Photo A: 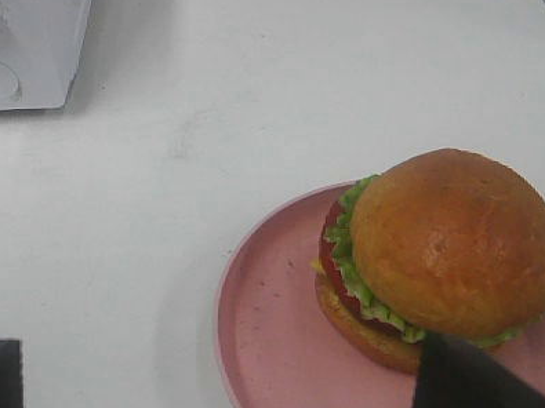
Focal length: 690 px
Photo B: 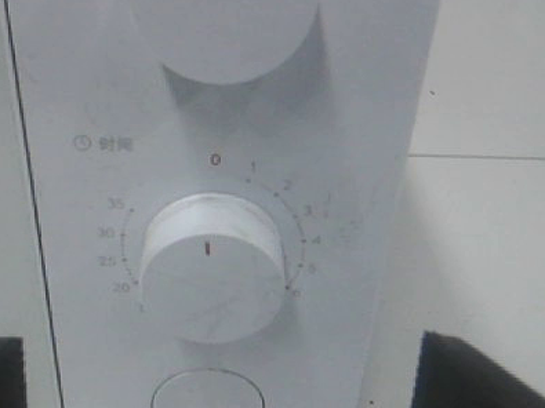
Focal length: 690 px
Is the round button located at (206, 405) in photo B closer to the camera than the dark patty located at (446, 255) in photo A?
yep
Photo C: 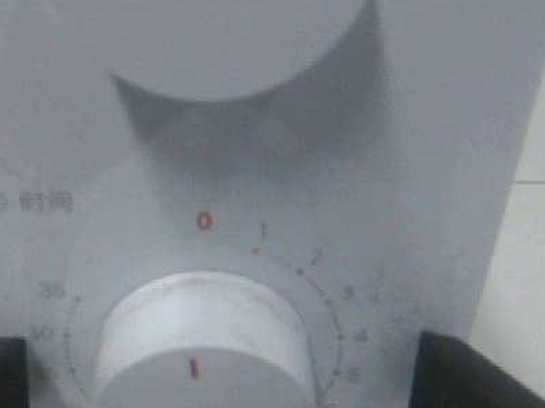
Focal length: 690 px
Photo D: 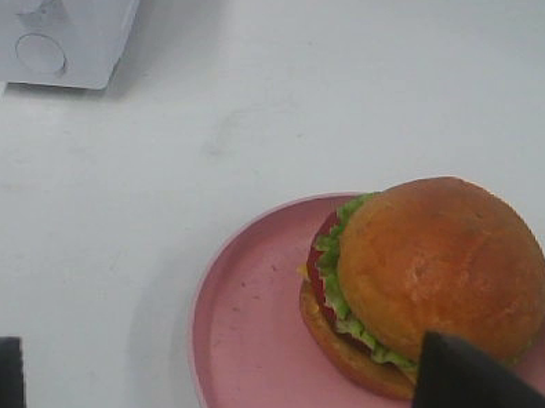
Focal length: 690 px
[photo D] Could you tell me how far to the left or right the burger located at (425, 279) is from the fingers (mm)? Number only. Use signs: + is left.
-99
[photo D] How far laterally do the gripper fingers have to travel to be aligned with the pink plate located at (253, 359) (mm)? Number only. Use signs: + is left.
-25
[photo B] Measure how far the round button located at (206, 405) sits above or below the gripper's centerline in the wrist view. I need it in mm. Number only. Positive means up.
-68
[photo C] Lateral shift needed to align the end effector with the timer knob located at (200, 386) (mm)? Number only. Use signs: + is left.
3
